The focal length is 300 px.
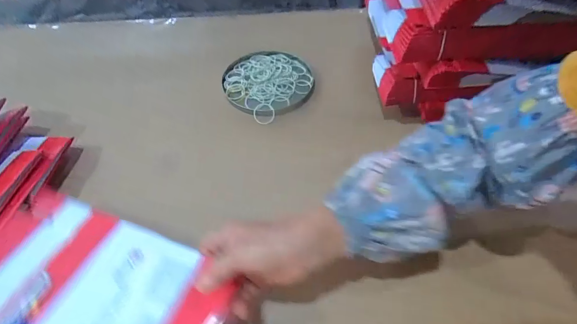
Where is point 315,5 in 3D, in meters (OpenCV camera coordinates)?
(0.183, -1.059, 2.039)

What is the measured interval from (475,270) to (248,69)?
19.05 inches

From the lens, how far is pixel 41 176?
0.403 m

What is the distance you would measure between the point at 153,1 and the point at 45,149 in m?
1.996

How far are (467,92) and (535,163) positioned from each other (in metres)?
0.224

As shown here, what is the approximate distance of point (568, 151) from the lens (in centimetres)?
24.5

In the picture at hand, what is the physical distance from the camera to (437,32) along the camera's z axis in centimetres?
37.3

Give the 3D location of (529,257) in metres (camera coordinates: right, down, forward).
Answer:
(0.297, 0.118, 0.372)

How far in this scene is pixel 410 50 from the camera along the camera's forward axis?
396 millimetres

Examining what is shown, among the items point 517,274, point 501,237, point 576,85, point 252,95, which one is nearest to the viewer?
point 576,85

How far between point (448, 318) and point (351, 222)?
17.3 centimetres

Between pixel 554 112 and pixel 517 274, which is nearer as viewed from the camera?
pixel 554 112

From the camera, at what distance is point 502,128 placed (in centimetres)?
27.3

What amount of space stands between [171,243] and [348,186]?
200 millimetres

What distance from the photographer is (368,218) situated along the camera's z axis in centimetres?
28.7

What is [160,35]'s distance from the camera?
2.459 ft

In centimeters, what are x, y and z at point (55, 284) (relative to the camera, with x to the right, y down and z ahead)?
(-23.8, 12.5, 30.7)

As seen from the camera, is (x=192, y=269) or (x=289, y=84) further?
(x=289, y=84)

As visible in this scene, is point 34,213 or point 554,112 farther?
point 34,213

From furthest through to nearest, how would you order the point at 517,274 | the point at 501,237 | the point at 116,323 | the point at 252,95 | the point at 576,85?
the point at 252,95
the point at 501,237
the point at 517,274
the point at 116,323
the point at 576,85

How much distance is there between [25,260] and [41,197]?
0.083 m

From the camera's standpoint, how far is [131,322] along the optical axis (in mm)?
279

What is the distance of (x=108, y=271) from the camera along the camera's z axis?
31.0cm
